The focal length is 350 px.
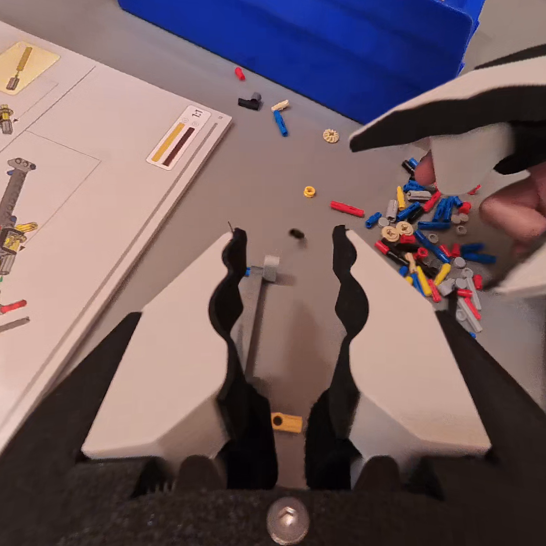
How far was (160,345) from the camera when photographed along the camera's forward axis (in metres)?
0.086

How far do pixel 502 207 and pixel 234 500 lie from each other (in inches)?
7.41

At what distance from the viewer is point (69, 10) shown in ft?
0.996

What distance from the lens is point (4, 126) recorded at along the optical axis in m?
0.236

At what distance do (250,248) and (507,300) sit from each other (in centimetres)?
17.8

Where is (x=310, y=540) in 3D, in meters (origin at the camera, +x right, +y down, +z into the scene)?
(0.005, 0.037, 0.048)

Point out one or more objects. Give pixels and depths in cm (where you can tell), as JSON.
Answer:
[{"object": "tan gear", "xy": [331, 136], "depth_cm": 27.6}, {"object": "grey table", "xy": [64, 5], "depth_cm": 30.5}, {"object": "open manual", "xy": [55, 200], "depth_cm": 21.7}, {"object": "yellow ring", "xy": [309, 191]}, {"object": "red pin", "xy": [347, 208], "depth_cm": 24.3}]

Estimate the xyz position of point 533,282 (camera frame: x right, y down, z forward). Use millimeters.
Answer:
(70, 3, 90)

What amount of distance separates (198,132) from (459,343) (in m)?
0.232

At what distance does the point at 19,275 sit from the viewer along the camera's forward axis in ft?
0.635

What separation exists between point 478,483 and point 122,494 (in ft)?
0.188

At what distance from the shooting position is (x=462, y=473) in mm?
57

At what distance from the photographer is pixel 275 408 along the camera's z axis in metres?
0.182

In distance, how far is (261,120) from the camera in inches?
10.95

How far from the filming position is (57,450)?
2.54 inches
